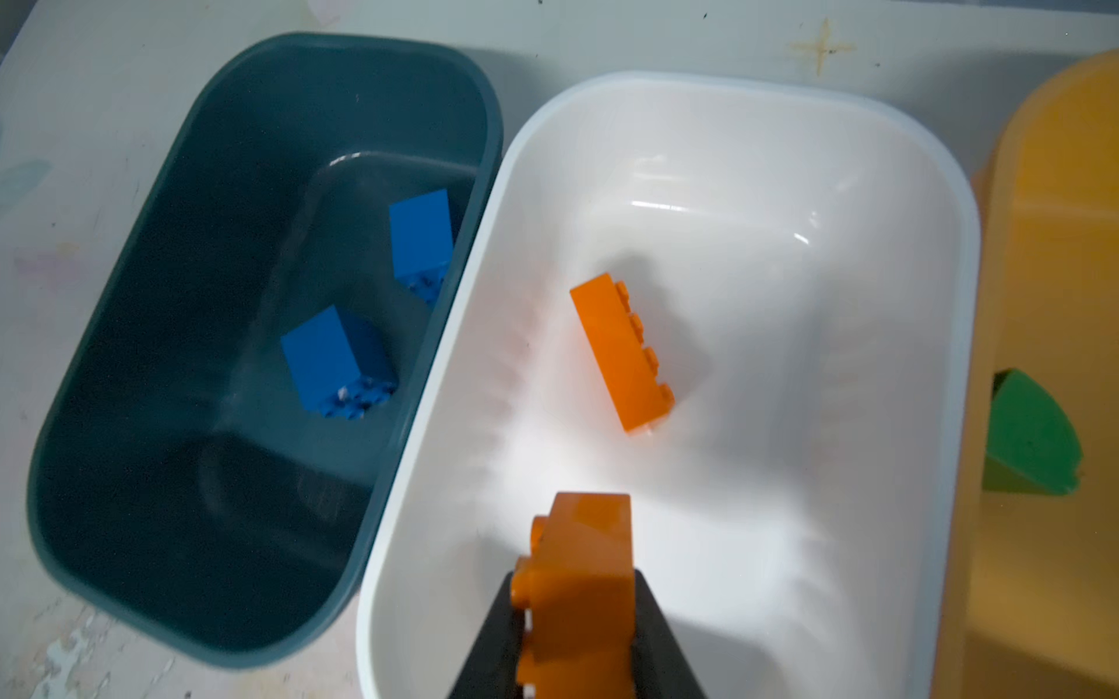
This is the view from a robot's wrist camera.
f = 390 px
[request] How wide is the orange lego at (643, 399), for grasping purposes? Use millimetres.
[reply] Best guess: 20 mm.
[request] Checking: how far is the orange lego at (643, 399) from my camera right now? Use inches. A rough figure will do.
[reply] The camera is 6 in from the orange lego at (643, 399).
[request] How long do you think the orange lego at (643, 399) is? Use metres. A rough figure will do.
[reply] My estimate is 0.06 m.
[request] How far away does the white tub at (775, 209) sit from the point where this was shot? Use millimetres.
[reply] That's 190 mm.
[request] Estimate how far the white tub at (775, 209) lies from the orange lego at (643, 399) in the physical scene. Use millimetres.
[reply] Straight line: 113 mm.
